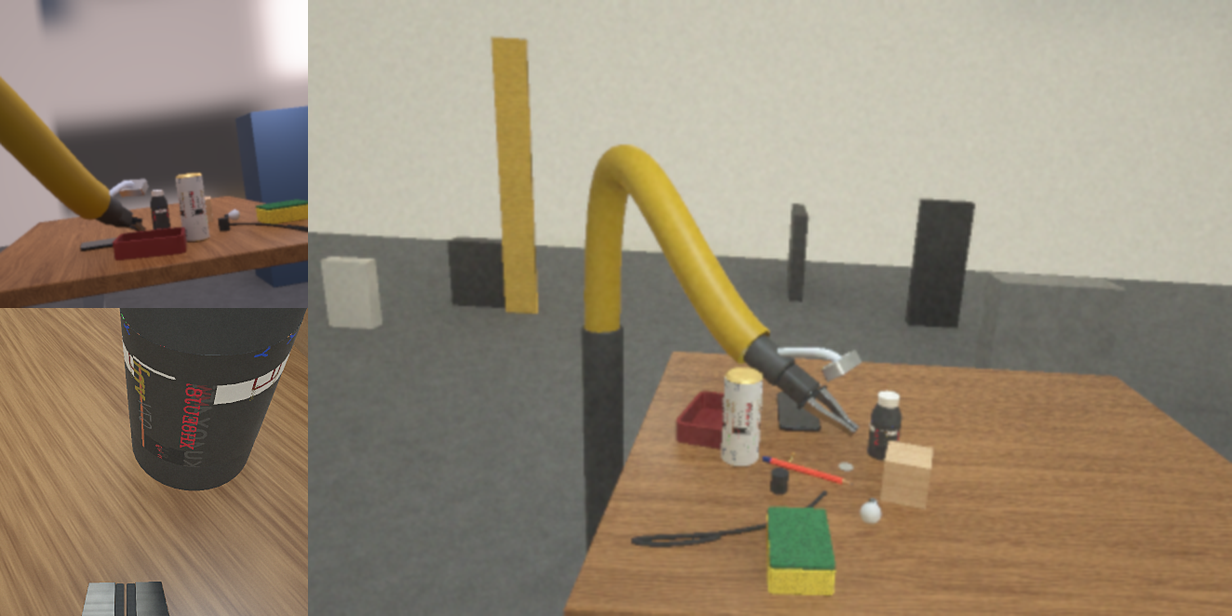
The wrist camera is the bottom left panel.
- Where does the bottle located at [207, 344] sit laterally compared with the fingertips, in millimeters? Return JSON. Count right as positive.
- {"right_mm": 18}
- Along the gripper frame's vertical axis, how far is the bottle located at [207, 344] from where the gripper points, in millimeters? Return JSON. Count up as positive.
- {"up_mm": 64}
